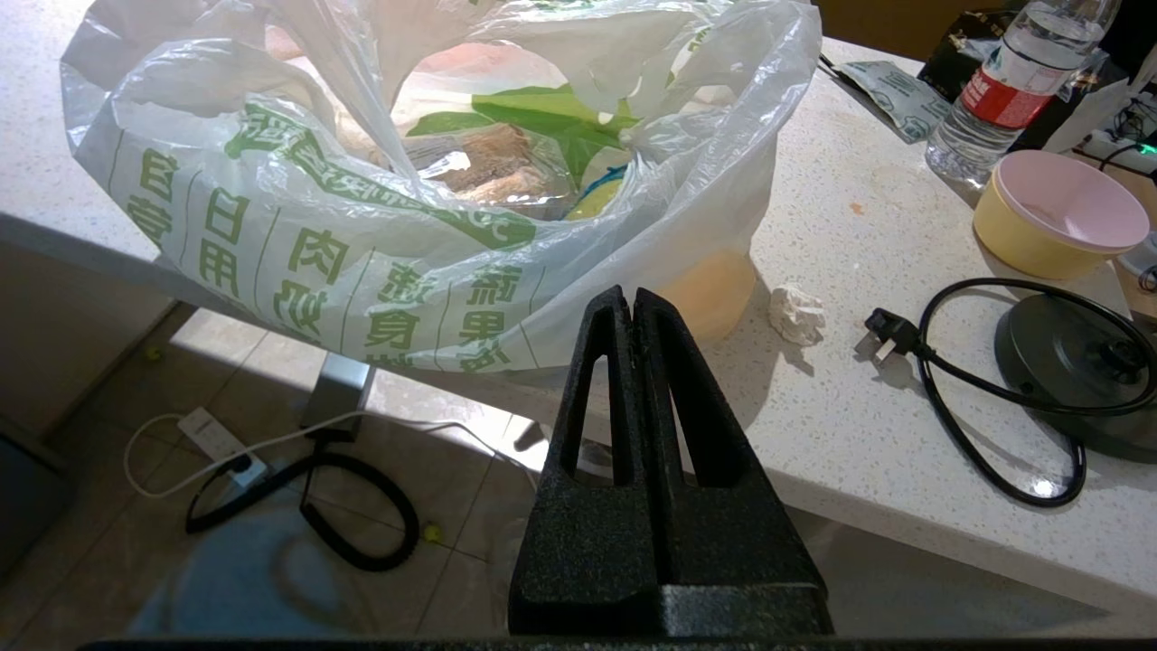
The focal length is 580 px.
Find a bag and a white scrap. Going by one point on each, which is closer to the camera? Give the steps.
Bag: at (423, 281), depth ~ 31.5 cm
White scrap: at (797, 308), depth ~ 42.2 cm
Compare the depths: 31.5 < 42.2
Closer to the camera: bag
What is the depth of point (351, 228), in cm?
30.1
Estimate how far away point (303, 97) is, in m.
0.36
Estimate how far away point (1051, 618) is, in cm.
40.5
